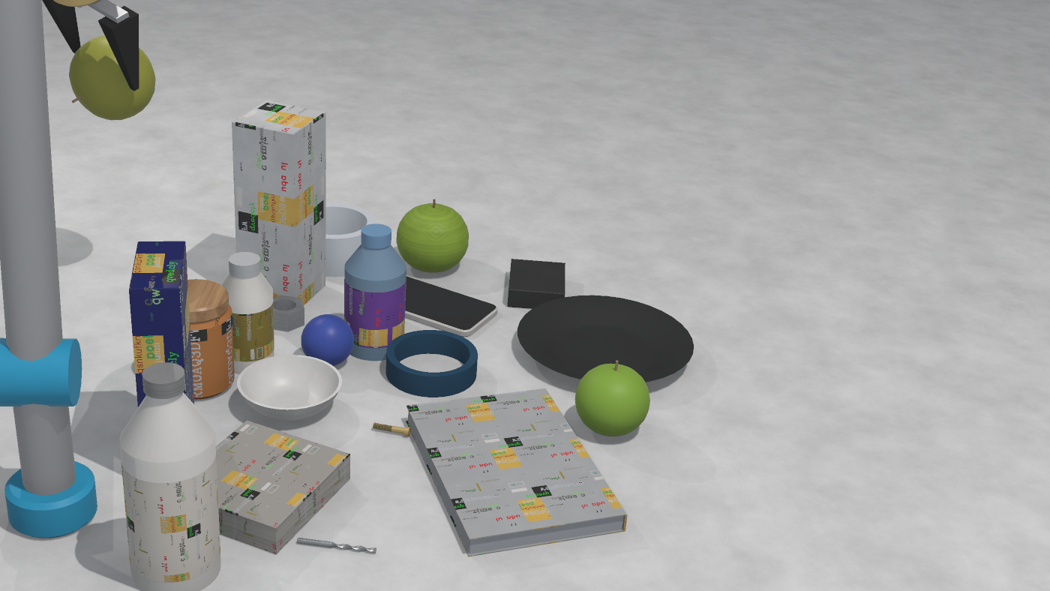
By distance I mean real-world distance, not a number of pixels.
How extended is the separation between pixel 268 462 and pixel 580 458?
0.906 ft

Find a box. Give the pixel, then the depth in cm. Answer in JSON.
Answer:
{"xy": [274, 484], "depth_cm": 112.6}

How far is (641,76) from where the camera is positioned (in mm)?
2228

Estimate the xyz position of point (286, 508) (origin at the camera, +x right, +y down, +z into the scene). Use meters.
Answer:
(-0.195, 0.174, 1.098)

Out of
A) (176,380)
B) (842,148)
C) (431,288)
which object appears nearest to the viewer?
(176,380)

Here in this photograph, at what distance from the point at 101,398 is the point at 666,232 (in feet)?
2.413

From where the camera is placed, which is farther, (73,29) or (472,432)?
(73,29)

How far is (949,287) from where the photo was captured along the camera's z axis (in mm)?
1609

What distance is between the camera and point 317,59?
7.170ft

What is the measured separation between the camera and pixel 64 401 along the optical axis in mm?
1037

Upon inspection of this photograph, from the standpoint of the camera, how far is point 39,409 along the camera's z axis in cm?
104.3

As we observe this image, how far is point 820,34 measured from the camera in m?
2.515

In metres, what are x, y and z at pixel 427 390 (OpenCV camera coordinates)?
(-0.095, 0.093, 1.310)

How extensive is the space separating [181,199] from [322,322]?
17.48 inches

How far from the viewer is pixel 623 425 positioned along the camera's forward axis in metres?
1.246

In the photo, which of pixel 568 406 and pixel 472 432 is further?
pixel 568 406

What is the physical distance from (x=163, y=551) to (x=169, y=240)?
63.2 centimetres

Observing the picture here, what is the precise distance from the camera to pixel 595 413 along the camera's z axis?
1243mm
